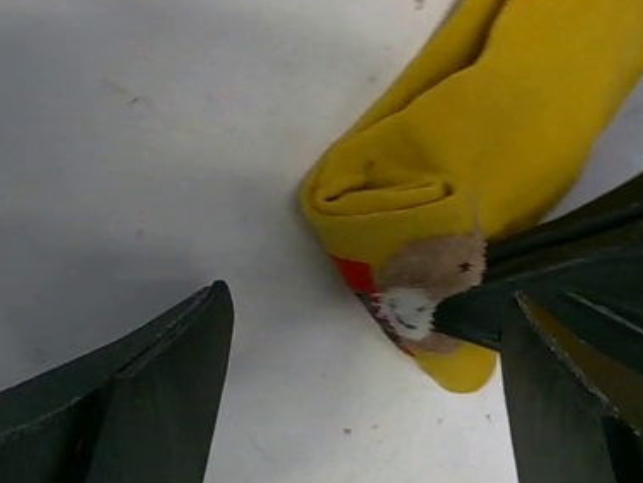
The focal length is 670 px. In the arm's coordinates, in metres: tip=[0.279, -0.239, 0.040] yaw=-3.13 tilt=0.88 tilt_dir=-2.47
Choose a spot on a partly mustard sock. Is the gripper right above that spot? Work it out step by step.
Partly mustard sock: pixel (464, 154)
Spot straight below the gripper: (289, 263)
Error right in the picture ≈ 0.048 m
Error up in the picture ≈ 0.022 m
Picture right, in the arm's axes = (cos(yaw), sin(yaw)) = (cos(-3.13), sin(-3.13)) = (-1.000, -0.012)
Picture up, in the arm's axes = (-sin(yaw), cos(yaw)) = (0.012, -1.000)
Move = error right · picture right + error up · picture up = 0.048 · (-1.000, -0.012) + 0.022 · (0.012, -1.000) = (-0.048, -0.023) m
Goal = tip + move = (0.279, -0.239) + (-0.048, -0.023) = (0.231, -0.262) m
Distance to move = √((-0.048)² + (-0.023)²) = 0.053 m
Lined up (within 0.02 m)? 0.053 ≥ 0.02, so no
